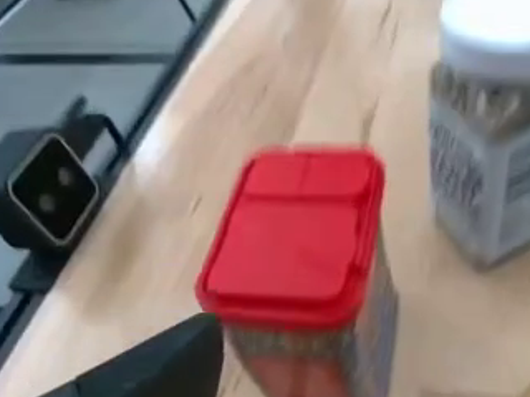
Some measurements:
Which vertical direction in image space decreases the gripper's distance from the white-capped jar?
A: down B: up
B
Which way, left or right, should the white-capped jar be dragged across the image to reach the red tin @ x=298, y=278?
A: right B: left
B
Considering only the vertical axis of the image, is the white-capped jar down or up from the red tin @ x=298, y=278?
A: up B: down
A
